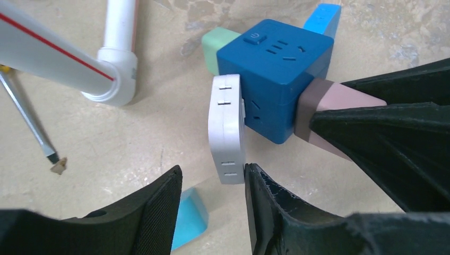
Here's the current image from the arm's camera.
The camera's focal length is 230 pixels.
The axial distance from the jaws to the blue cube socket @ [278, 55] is 4.8 cm.
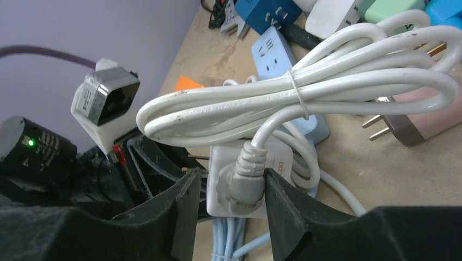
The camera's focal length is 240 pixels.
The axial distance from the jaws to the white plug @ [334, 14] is 16.4 cm.
